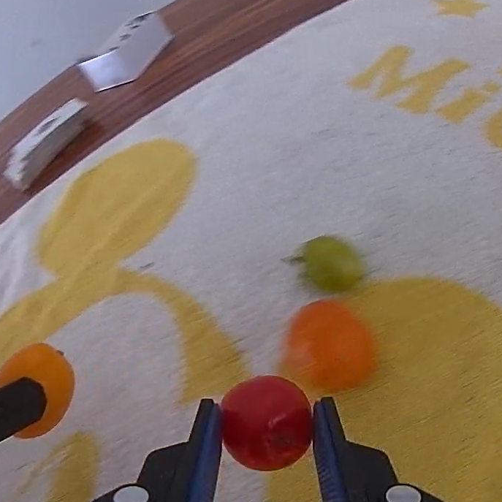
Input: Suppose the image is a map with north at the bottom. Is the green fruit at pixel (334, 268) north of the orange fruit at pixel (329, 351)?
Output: No
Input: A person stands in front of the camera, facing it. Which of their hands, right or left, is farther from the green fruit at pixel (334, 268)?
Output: Right
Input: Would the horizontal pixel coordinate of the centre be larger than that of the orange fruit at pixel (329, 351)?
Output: No
